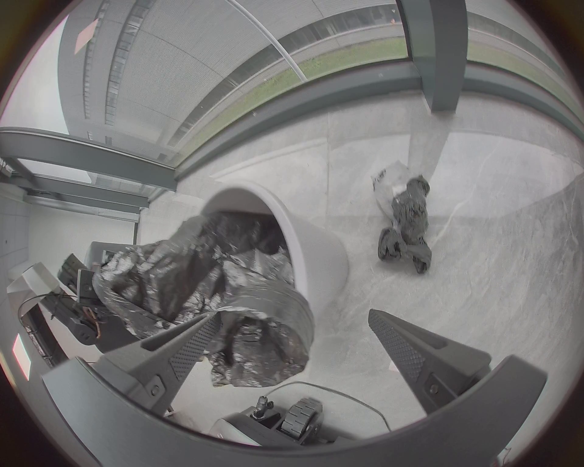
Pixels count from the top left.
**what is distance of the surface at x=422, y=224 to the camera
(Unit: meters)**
Looks like 0.202 meters.

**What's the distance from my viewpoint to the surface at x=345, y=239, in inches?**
13.1 inches or so.

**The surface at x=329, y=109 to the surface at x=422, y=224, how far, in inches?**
About 14.9 inches.

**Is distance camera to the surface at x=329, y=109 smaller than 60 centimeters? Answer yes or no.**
Yes.

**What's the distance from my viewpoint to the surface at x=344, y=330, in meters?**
Roughly 0.300 meters from the viewpoint.

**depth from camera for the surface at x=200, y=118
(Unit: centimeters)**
About 49.6 centimeters from the camera.

